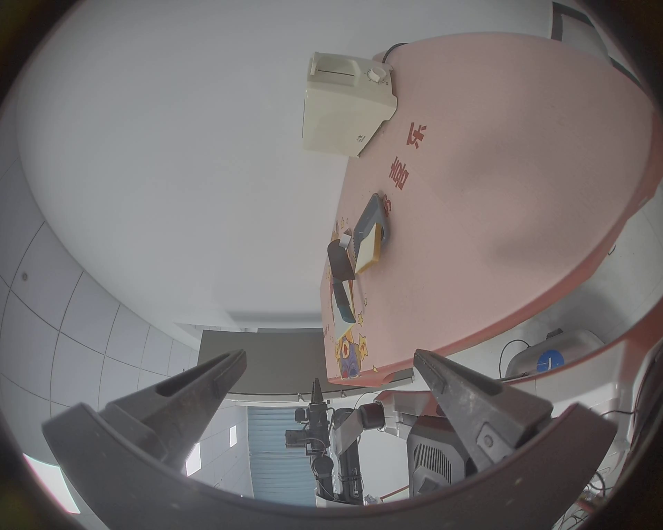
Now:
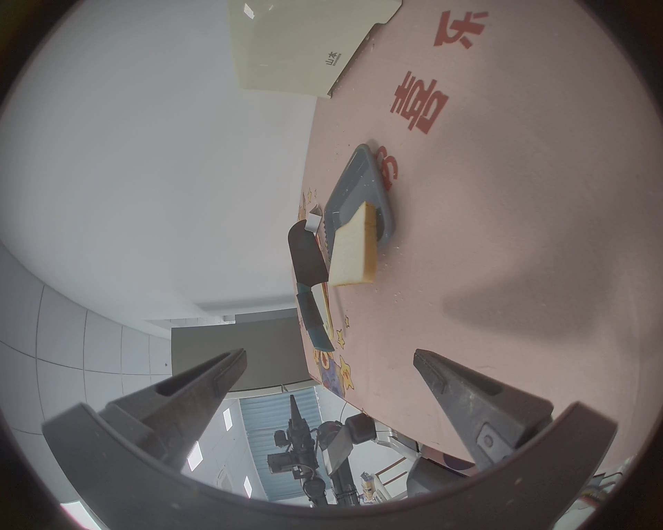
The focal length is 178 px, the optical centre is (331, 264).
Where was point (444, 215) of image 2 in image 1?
[409, 226]
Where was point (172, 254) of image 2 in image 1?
[219, 262]
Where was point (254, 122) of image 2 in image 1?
[304, 168]
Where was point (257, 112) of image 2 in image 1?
[306, 161]
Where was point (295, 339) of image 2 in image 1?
[314, 353]
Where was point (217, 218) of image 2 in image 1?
[265, 236]
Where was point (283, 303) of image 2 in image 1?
[305, 321]
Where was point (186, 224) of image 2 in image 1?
[238, 238]
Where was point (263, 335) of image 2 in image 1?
[285, 346]
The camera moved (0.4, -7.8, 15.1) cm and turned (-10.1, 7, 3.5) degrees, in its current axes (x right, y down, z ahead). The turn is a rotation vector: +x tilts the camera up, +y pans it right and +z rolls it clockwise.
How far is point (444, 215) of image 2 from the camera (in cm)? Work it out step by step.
Same point in image 1: (409, 226)
Lens distortion: too large to triangulate
Depth ≈ 11.2 cm
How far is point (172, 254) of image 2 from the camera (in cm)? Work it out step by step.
Same point in image 1: (219, 262)
Lens distortion: too large to triangulate
Depth ≈ 68.9 cm
